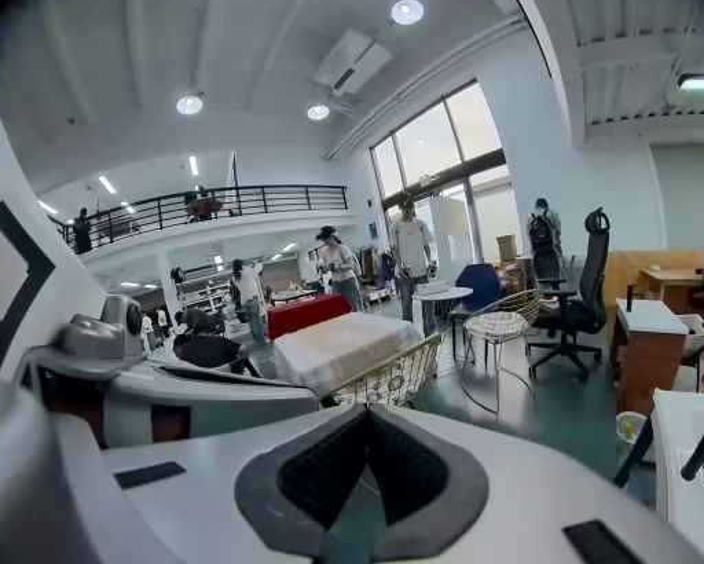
Question: camera to pixel [315, 135] distance pls
Tell me briefly.
Answer: 5.51 m from the camera.

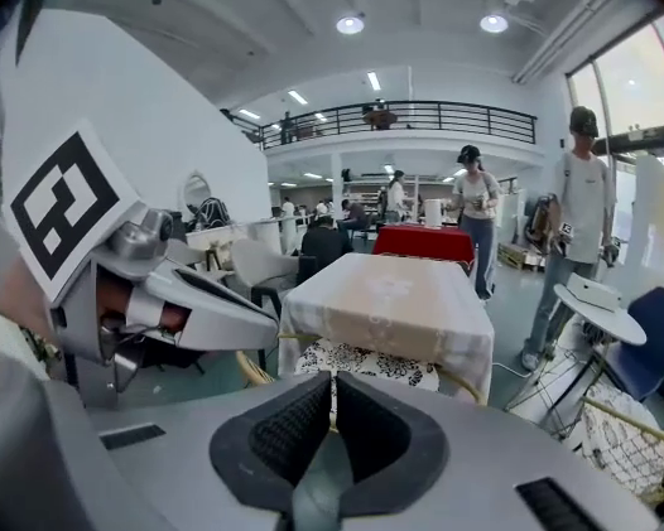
Question: camera to pixel [274, 164] distance pls
Tell me briefly.
Answer: 4.88 m from the camera.

